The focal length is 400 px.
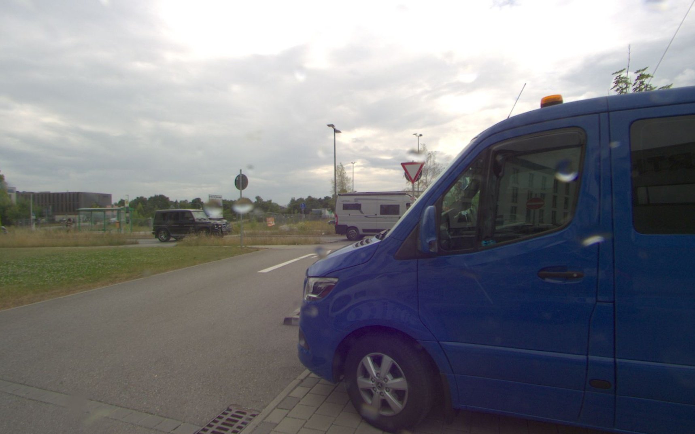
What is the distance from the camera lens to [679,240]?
7.13 ft

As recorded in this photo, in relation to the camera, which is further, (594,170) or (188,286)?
(188,286)

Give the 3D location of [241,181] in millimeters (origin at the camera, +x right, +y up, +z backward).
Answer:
(-4044, 1295, -15155)

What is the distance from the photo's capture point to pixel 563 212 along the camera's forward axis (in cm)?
241

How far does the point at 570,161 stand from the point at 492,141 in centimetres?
47

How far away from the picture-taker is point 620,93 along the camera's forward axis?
227 centimetres

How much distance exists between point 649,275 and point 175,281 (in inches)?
332

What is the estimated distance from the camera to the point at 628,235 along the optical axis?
2.25 meters

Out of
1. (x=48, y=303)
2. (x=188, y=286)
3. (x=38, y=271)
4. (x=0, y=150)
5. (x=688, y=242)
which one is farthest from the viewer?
(x=0, y=150)

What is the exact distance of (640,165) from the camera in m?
2.27

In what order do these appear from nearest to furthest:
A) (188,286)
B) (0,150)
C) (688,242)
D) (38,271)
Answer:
(688,242)
(188,286)
(38,271)
(0,150)

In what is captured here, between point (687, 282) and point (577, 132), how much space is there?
38.7 inches

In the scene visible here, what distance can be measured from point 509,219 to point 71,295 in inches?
307

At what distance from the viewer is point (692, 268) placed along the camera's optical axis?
2.13 meters

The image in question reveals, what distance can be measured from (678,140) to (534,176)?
73 centimetres

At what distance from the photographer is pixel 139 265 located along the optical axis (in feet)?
35.0

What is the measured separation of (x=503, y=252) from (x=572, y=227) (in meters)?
0.42

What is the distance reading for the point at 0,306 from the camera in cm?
652

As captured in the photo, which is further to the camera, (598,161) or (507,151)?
(507,151)

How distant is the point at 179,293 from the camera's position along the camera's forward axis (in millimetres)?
7487

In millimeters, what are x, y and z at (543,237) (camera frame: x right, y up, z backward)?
(1212, -121, -2445)

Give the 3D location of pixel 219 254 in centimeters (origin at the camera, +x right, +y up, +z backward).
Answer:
(-437, -123, -1356)

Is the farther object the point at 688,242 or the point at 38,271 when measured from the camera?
the point at 38,271
